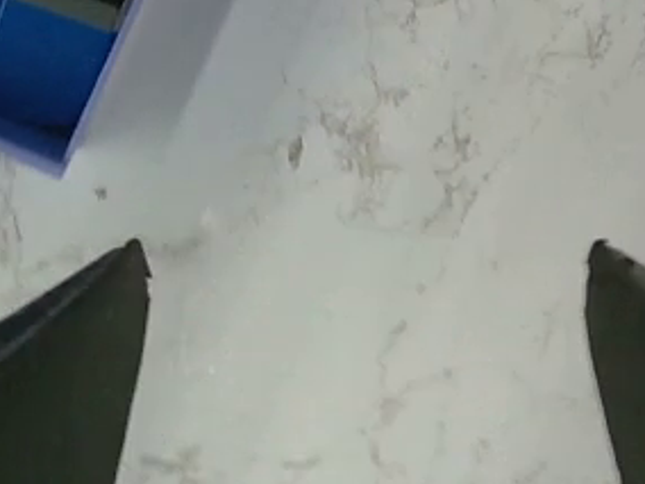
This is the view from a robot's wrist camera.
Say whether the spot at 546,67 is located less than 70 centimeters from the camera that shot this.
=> yes
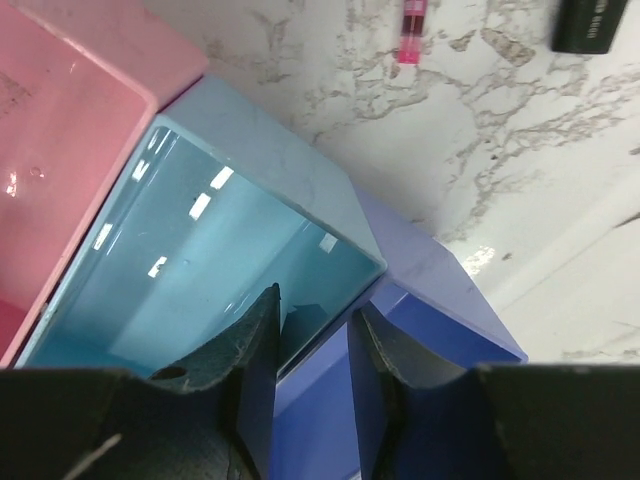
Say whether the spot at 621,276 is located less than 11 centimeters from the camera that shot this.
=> no
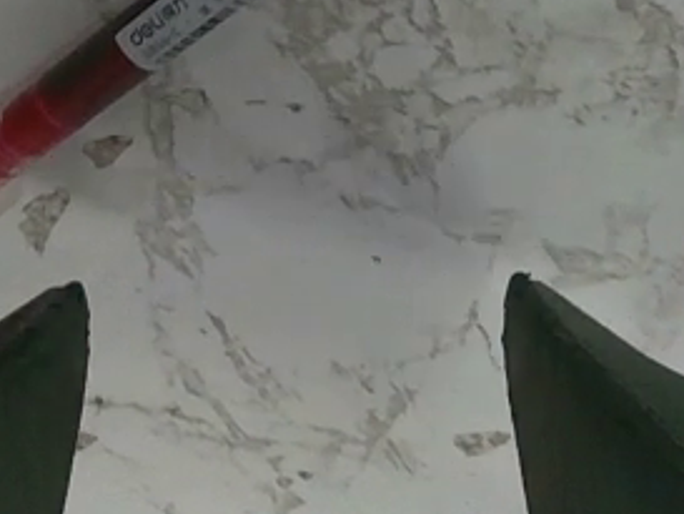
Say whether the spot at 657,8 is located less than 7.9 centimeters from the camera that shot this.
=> no
